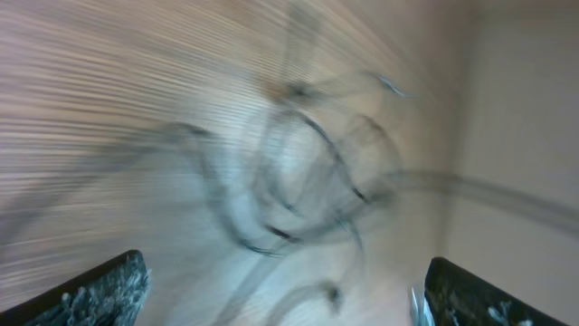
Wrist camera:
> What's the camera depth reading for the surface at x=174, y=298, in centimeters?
Approx. 19.7 centimetres.
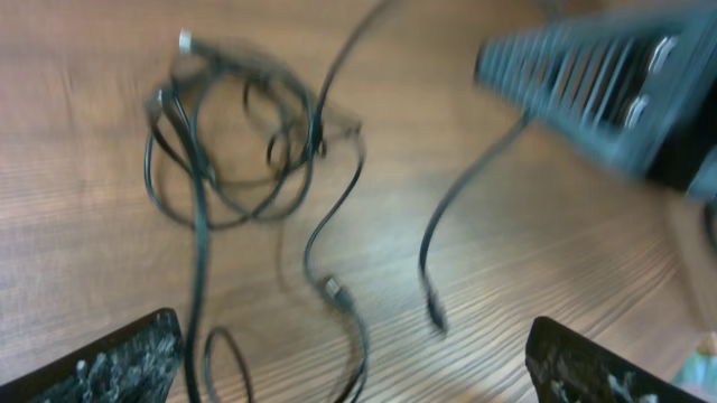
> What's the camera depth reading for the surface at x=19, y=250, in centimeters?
Approx. 20.0 centimetres.
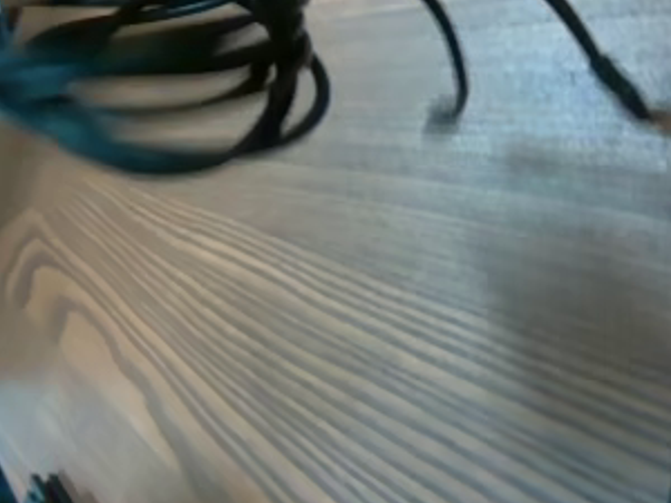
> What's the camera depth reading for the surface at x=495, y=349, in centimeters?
Approx. 25.7 centimetres.
